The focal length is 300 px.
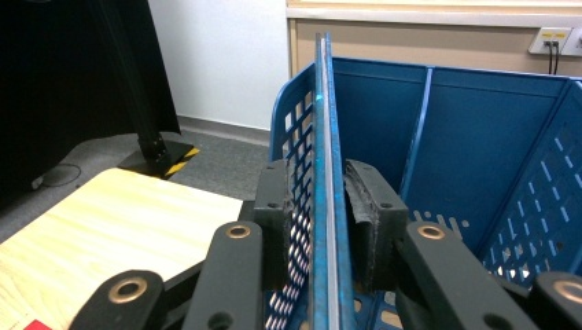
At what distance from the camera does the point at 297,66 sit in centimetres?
143.1

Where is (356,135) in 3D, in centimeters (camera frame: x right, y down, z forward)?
(5.8, -2.6, 26.1)

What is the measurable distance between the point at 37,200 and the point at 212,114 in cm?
96.4

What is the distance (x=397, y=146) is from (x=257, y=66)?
1.34 meters

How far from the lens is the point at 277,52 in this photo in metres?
1.40

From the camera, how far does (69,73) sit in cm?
137.5

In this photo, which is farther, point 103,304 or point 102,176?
point 102,176

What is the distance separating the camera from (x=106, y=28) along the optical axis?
1.23 meters

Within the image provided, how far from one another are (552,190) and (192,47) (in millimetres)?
1654

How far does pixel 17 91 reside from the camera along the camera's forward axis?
48.38 inches

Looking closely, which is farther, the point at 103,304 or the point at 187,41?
the point at 187,41

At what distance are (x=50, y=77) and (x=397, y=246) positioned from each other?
1714mm

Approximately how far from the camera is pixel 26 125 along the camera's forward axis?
1302mm

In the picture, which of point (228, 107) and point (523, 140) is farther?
point (228, 107)

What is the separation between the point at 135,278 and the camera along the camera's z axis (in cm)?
5.8

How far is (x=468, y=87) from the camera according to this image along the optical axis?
20.6cm

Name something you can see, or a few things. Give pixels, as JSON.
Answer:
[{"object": "perforated rack wall", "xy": [295, 158]}]

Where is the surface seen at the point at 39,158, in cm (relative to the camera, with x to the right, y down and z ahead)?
(-118.4, -2.9, 139.5)
